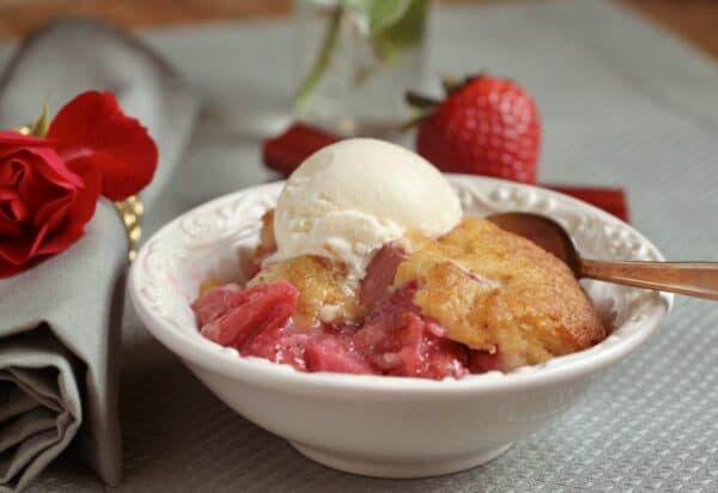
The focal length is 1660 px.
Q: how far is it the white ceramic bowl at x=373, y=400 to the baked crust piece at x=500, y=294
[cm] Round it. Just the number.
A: 6
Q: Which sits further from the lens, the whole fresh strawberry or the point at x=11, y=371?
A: whole fresh strawberry
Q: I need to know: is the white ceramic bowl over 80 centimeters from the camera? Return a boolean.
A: False
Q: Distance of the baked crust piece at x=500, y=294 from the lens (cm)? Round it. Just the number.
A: 45
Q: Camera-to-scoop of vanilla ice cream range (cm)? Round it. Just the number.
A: 49
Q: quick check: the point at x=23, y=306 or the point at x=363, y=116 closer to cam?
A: point at x=23, y=306
